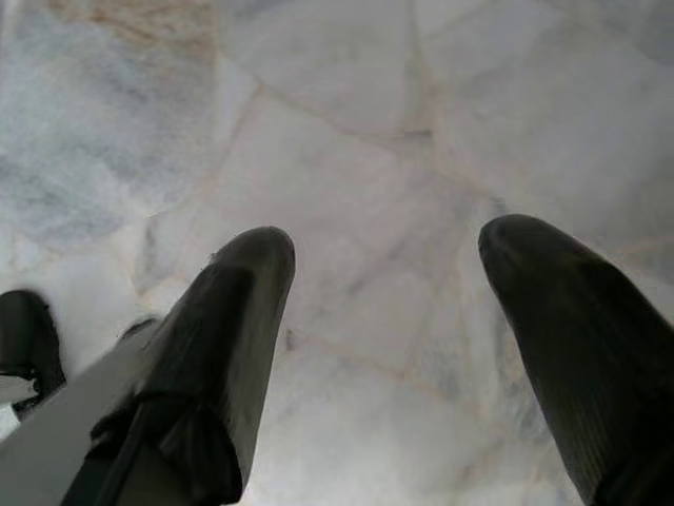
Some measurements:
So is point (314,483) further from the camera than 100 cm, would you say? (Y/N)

N

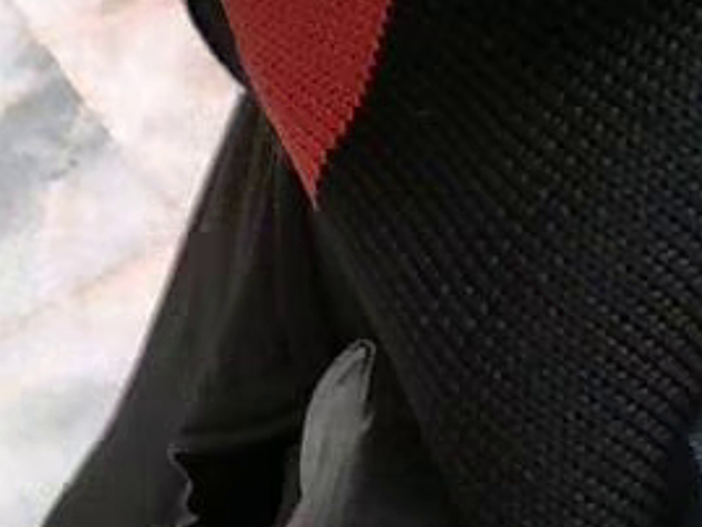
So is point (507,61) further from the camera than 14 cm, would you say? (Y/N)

N

